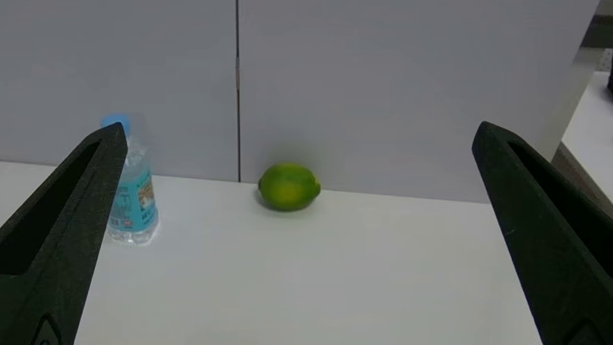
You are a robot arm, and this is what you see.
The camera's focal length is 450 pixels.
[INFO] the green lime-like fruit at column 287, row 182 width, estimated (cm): 7.2
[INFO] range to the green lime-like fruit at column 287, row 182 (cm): 60.9
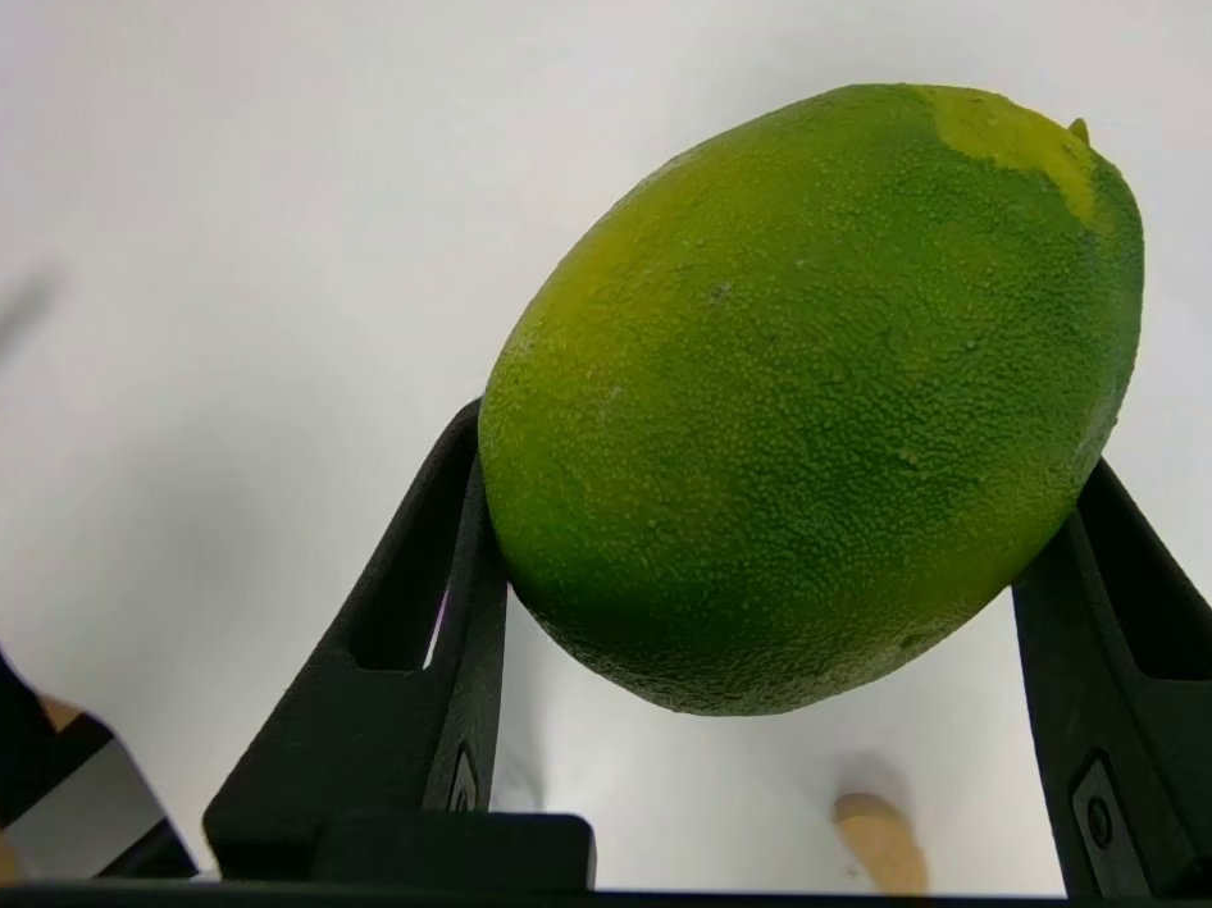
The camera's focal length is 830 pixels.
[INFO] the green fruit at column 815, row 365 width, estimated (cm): 7.7
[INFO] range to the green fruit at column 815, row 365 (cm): 7.5
